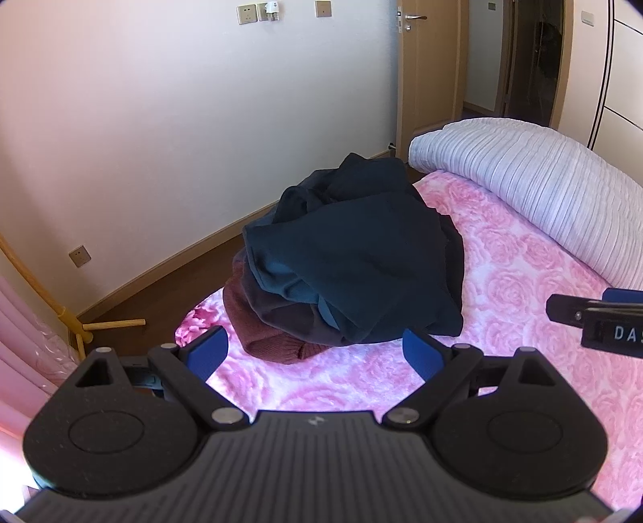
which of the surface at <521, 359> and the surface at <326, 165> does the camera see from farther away the surface at <326, 165>
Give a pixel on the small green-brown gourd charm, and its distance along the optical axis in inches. not in this picture
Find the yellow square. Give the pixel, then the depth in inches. yellow square not visible
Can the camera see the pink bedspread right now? yep
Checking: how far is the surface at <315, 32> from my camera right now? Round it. 41in
